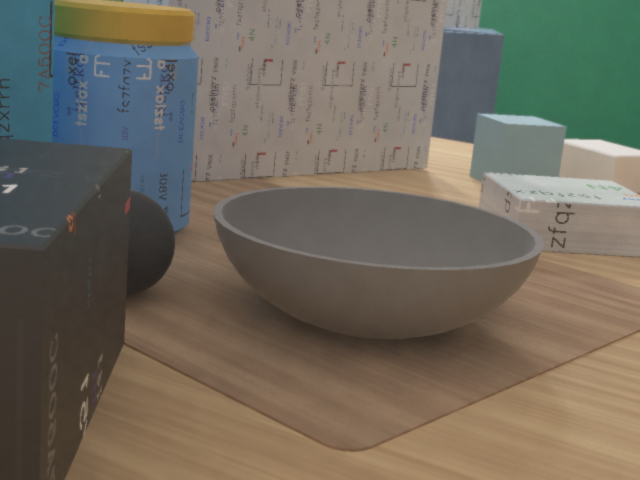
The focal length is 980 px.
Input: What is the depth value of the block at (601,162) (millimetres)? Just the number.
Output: 671
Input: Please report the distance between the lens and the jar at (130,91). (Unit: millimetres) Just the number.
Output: 410
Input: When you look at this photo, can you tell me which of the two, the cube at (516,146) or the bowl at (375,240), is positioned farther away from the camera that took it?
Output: cube
